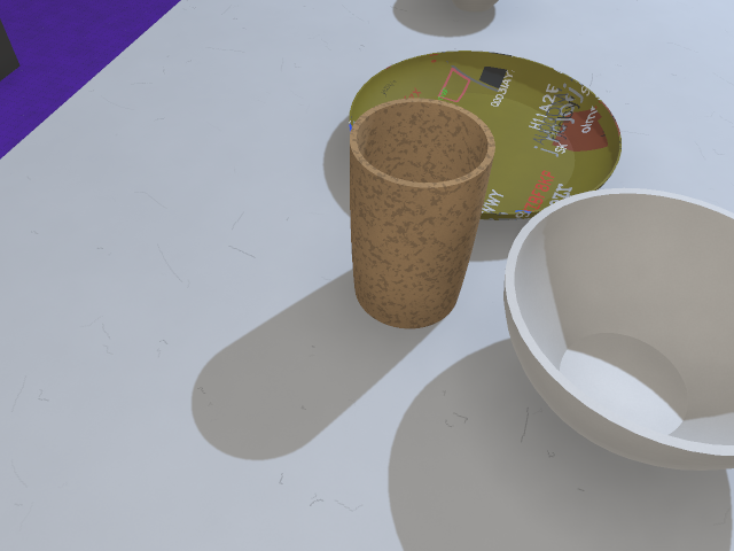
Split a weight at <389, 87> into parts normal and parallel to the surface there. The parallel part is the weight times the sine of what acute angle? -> 41°
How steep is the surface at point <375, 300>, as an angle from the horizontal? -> 87°
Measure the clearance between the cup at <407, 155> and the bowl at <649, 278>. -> 19 millimetres
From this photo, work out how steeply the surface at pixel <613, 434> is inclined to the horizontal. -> 79°
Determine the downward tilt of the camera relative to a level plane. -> 49°
